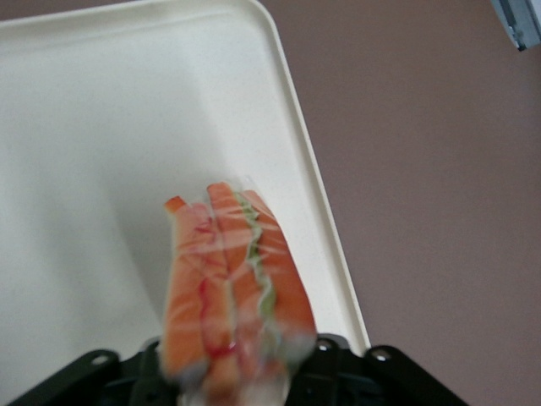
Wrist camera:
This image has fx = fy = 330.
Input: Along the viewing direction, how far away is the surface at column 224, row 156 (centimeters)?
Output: approx. 21.5 centimeters
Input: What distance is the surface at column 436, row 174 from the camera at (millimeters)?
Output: approx. 244 millimeters
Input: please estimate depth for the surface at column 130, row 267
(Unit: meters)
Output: approx. 0.201 meters
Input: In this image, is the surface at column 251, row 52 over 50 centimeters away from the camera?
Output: no
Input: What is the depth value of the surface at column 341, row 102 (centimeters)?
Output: approx. 23.3 centimeters
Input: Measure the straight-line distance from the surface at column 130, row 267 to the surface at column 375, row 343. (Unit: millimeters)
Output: approx. 173 millimeters
